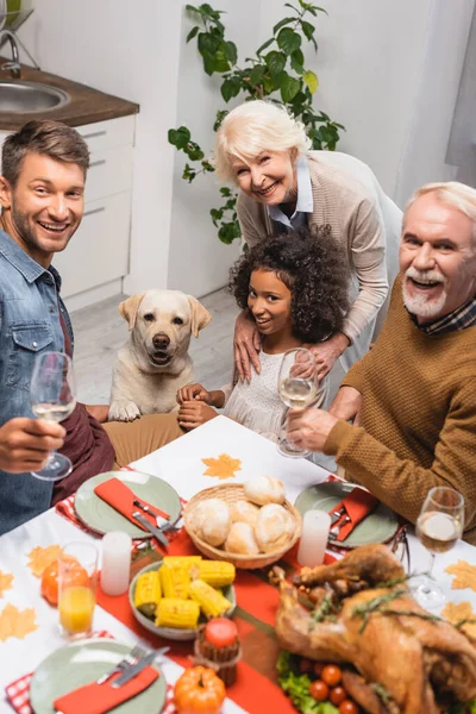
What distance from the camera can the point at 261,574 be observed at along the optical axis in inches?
62.8

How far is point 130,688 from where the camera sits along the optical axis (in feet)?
4.27

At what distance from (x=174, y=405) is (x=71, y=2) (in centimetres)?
231

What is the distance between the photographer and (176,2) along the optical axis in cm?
373

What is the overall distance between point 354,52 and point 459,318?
260cm

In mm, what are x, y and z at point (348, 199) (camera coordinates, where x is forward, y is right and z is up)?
(2623, 347, 497)

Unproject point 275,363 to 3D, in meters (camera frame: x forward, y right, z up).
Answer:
(2.50, 0.11, -0.02)

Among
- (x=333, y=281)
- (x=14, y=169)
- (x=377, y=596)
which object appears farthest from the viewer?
(x=333, y=281)

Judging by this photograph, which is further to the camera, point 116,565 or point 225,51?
point 225,51

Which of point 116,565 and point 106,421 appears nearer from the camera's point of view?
point 116,565

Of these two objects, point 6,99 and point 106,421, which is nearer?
point 106,421

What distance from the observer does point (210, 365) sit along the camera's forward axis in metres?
4.04

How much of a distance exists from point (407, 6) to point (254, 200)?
1.63 meters

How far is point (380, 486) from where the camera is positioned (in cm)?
174

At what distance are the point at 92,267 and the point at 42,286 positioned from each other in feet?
7.48

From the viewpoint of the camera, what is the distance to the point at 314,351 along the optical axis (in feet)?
8.34

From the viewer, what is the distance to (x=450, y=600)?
62.2 inches

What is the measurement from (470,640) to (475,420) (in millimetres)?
532

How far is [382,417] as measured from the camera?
1.99 metres

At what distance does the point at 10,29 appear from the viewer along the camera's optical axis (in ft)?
13.7

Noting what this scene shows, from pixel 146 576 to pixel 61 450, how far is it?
71 centimetres

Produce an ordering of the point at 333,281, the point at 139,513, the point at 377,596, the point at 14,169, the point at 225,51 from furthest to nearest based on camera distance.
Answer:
1. the point at 225,51
2. the point at 333,281
3. the point at 14,169
4. the point at 139,513
5. the point at 377,596

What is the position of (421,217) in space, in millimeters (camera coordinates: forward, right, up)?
(1824, 403, 306)
